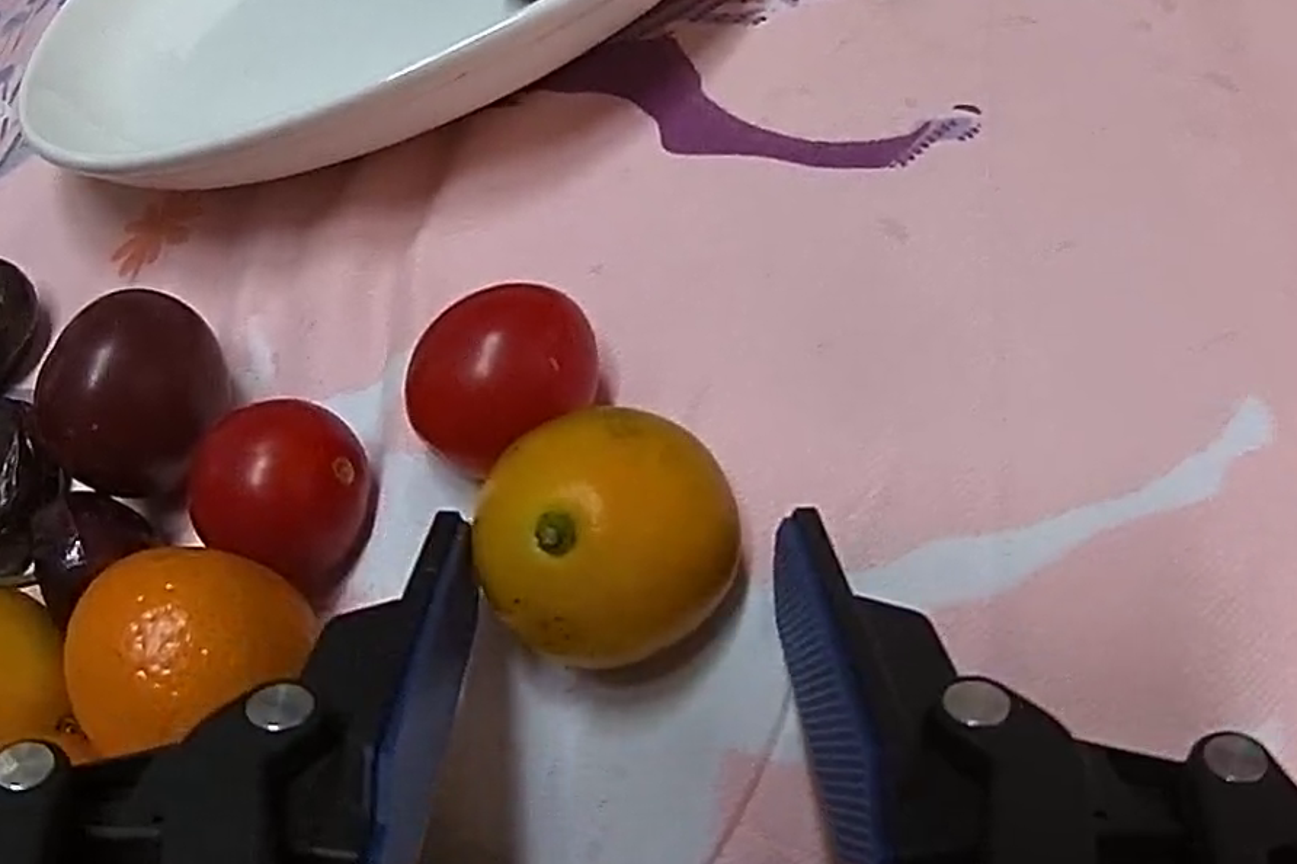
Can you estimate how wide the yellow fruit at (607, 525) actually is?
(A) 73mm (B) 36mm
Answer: B
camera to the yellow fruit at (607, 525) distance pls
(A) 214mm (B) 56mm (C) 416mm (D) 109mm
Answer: D
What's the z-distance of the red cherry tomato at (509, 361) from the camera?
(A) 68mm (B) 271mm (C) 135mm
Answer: C
